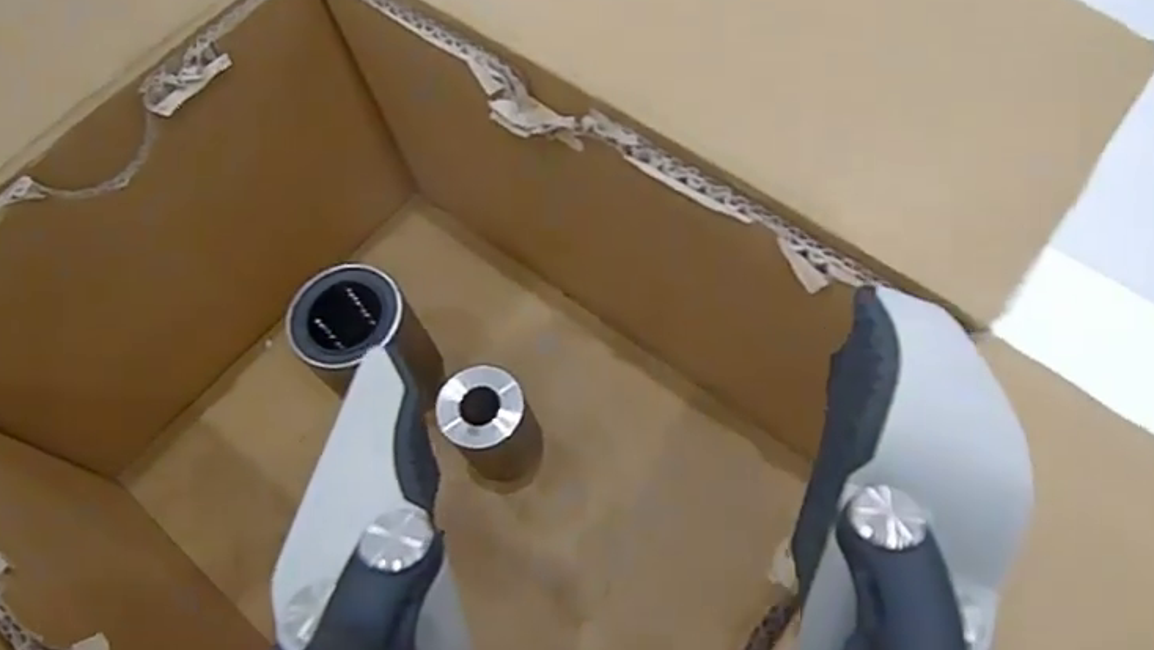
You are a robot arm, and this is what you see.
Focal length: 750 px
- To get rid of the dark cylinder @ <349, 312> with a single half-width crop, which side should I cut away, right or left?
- Left
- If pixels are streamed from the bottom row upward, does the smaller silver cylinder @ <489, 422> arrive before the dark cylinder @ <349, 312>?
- Yes
